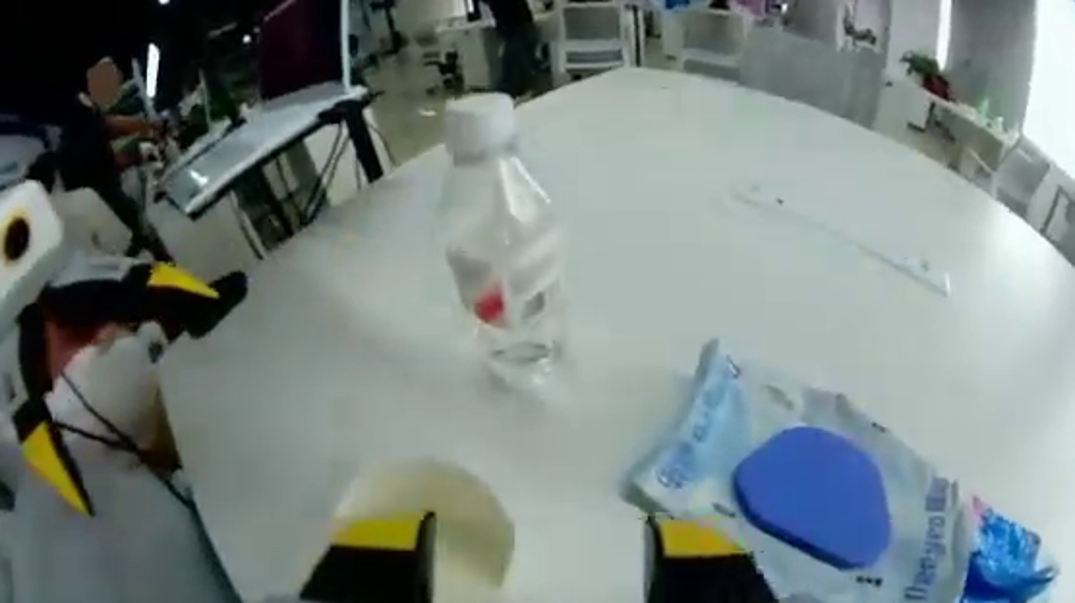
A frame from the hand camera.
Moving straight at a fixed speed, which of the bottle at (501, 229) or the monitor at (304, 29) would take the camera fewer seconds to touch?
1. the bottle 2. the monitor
1
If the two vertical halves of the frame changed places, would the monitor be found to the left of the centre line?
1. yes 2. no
2
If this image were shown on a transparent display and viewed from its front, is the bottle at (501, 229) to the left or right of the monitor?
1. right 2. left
1
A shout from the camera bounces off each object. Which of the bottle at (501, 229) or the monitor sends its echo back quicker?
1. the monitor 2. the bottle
2
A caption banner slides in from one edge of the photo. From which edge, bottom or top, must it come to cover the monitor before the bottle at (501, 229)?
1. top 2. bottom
1
